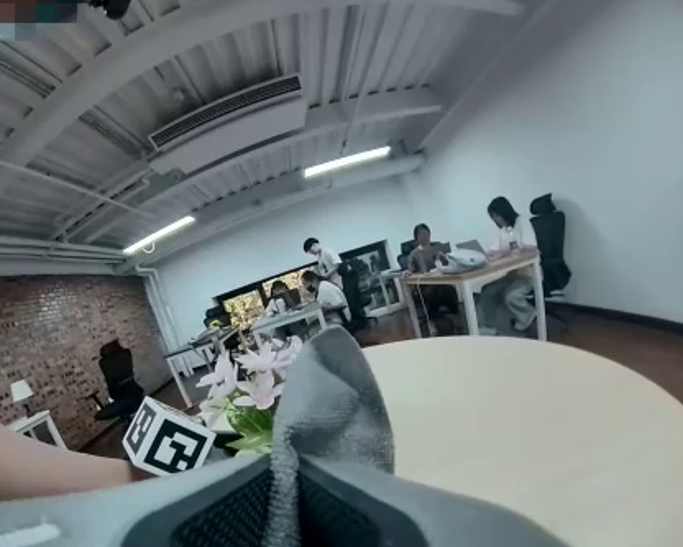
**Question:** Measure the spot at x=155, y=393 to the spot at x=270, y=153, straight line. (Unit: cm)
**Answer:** About 442.0 centimetres, straight-line.

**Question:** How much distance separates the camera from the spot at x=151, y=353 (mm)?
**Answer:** Somewhere near 3564 millimetres.

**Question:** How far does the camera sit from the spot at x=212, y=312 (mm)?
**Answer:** I'd say 4096 millimetres.

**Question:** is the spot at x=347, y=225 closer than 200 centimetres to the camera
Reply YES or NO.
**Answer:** NO.

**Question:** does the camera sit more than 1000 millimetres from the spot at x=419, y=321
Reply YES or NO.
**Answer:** YES.

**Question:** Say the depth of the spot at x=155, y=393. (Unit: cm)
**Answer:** Estimated at 316.3 centimetres.

